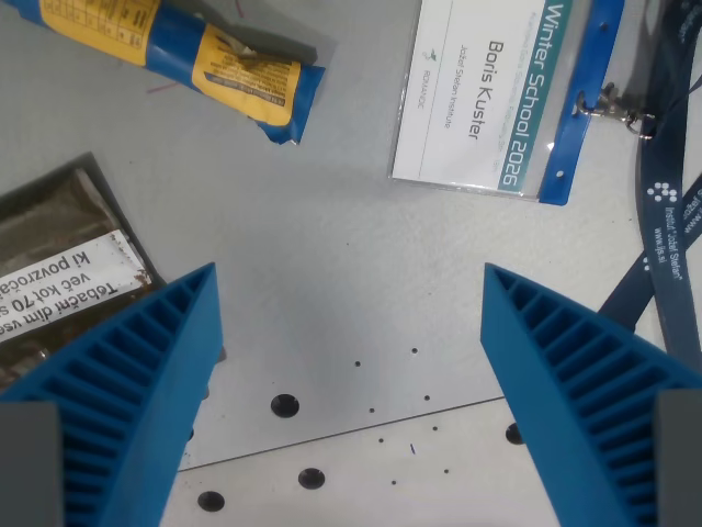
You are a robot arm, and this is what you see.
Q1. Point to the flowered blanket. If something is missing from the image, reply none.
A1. none

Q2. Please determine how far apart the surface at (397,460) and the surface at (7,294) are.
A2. Around 25.9 cm.

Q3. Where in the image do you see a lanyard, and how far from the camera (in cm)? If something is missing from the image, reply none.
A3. (664,209), 36.4 cm

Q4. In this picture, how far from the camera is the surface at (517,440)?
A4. I'd estimate 43.5 cm.

